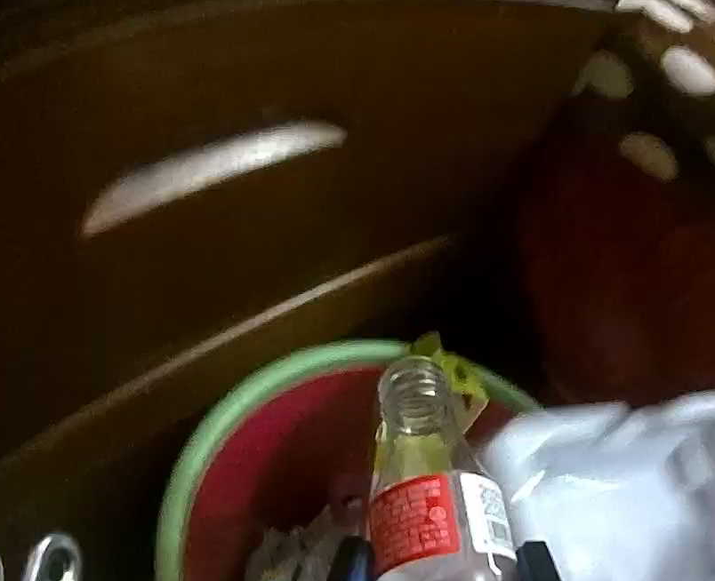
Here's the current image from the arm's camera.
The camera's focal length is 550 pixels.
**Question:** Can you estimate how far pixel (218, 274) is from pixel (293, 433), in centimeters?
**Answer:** Close to 12.6 cm.

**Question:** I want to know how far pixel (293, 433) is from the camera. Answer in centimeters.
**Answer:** I'd estimate 30.2 cm.

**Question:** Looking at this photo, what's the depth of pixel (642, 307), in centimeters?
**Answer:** Approximately 28.4 cm.

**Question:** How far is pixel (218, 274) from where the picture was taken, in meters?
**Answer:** Estimated at 0.212 m.

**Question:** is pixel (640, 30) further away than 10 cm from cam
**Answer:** Yes

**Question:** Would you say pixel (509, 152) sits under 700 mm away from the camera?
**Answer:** Yes

